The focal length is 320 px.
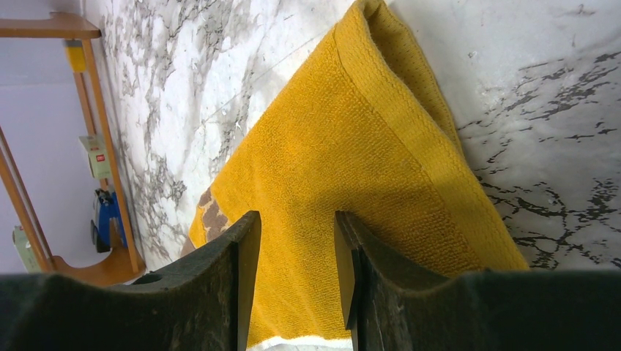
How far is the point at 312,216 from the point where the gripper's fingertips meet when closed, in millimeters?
11

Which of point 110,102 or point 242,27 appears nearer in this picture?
point 242,27

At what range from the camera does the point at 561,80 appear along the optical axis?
80mm

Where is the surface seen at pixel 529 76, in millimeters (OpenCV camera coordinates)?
(58, -27, 85)

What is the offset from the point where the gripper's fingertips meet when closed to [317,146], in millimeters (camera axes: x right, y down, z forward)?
(9, -32, -8)

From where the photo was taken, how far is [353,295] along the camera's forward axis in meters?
0.10

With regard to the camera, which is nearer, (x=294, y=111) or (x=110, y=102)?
(x=294, y=111)

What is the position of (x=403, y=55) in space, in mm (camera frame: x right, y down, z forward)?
(31, -41, 107)

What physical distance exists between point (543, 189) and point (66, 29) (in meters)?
0.56

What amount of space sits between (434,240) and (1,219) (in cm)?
88.9

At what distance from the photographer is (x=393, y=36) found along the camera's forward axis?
10.8 cm

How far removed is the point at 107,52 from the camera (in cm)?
45.7

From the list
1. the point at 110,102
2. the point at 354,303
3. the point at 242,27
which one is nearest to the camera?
the point at 354,303

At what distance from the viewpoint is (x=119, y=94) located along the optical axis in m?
0.46

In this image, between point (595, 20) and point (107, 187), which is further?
point (107, 187)

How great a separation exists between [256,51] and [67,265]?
2.396ft

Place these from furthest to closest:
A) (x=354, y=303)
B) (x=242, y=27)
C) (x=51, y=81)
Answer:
(x=51, y=81), (x=242, y=27), (x=354, y=303)

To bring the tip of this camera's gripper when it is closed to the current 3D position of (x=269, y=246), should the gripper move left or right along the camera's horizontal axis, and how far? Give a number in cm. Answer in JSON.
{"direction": "left", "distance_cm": 2.0}

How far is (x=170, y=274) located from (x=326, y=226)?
8.8 cm

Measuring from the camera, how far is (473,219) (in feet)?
0.33

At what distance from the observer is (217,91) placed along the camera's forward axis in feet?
0.74

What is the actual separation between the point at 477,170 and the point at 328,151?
59 mm

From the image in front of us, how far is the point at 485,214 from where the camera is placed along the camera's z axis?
0.319ft

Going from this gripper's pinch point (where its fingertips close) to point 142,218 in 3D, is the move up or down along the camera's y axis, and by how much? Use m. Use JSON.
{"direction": "down", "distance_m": 0.055}

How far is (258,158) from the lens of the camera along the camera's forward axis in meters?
0.18

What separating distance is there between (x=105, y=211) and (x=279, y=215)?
0.61 m

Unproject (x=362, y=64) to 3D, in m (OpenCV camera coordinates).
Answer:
(0.017, -0.040, 0.113)
